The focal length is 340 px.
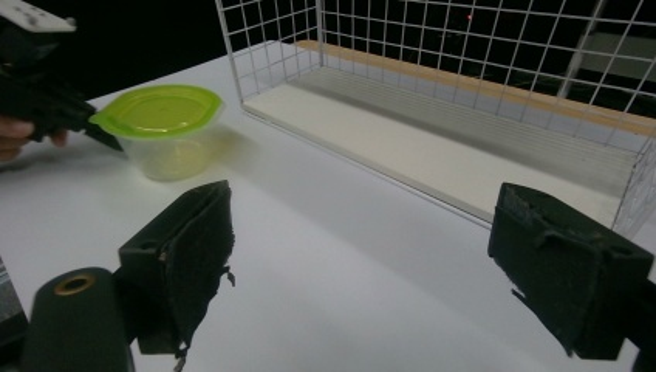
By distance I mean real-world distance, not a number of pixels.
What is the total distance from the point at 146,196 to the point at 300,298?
19.1 cm

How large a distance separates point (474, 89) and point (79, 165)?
478 mm

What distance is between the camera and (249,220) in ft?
0.939

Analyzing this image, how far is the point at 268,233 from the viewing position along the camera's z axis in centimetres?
27.4

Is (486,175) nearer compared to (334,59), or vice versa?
(486,175)

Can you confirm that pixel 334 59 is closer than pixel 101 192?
No

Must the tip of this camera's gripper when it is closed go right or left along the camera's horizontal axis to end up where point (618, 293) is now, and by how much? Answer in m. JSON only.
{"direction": "right", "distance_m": 0.044}

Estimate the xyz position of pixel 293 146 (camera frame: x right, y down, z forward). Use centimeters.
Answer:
(-3.8, -4.3, 37.3)

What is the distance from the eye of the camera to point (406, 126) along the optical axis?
0.368 metres

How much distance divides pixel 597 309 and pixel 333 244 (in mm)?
206

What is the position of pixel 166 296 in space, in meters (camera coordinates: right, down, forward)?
(-0.032, 0.022, 0.067)

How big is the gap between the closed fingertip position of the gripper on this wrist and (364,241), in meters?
0.156

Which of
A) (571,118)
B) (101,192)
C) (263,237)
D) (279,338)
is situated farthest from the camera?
(571,118)

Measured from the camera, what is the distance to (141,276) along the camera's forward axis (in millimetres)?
66

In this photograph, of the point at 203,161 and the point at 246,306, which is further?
the point at 203,161

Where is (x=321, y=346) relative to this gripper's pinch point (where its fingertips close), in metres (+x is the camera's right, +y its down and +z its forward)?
(-0.013, 0.090, 0.088)

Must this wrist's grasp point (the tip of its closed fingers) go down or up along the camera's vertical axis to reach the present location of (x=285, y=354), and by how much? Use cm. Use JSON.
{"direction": "down", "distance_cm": 9.3}

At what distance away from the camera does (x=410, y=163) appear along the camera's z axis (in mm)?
316

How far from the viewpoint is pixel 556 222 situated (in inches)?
2.84

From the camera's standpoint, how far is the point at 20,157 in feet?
1.253

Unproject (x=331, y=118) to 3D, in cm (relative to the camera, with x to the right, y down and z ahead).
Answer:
(0.5, -7.7, 38.9)

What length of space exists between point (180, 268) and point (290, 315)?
0.161 m

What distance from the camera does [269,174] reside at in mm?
335

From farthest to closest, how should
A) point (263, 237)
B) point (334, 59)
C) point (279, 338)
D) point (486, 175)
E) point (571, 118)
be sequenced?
point (334, 59)
point (571, 118)
point (486, 175)
point (263, 237)
point (279, 338)

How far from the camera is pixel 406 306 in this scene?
8.59 inches

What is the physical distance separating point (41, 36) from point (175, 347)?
35.6 cm
